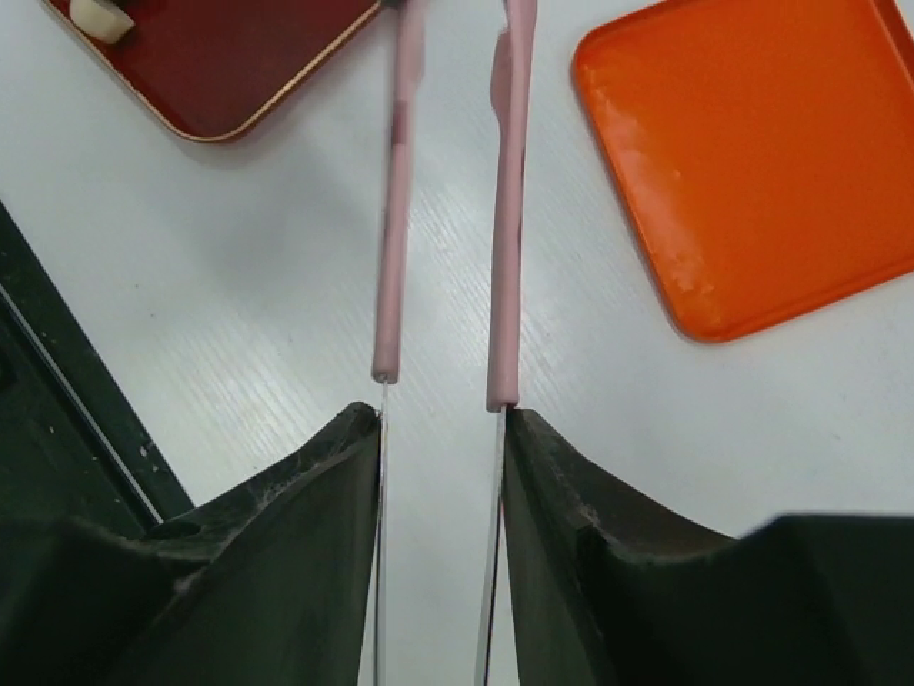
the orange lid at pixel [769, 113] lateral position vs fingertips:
right: 7.1 inches
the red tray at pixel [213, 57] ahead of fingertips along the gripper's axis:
10.1 inches
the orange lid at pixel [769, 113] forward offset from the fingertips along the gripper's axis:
9.2 inches
